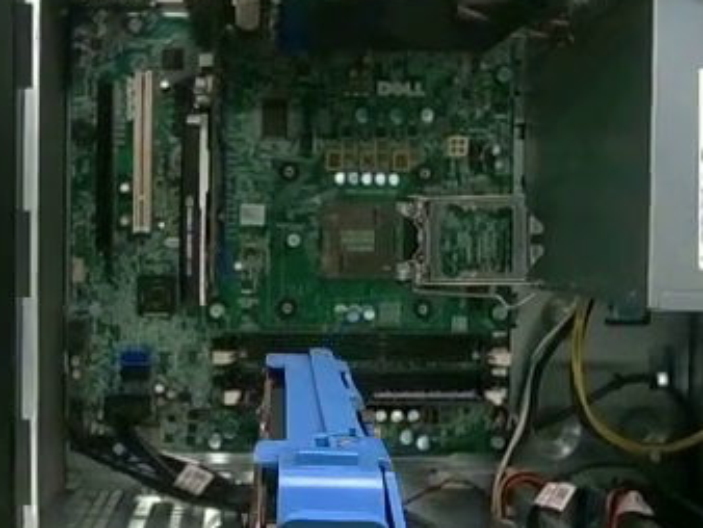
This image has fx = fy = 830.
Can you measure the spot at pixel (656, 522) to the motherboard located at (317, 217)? About 0.227 m.
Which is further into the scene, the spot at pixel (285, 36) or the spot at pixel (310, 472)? The spot at pixel (285, 36) sits farther back.
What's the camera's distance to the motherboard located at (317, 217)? It's roughly 0.453 m from the lens.
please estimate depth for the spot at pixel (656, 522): I'd say 0.414 m.
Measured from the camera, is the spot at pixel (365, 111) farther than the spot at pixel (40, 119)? yep
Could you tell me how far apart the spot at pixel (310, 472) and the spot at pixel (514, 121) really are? roughly 0.362 m
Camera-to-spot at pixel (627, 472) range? Its depth is about 0.469 m.
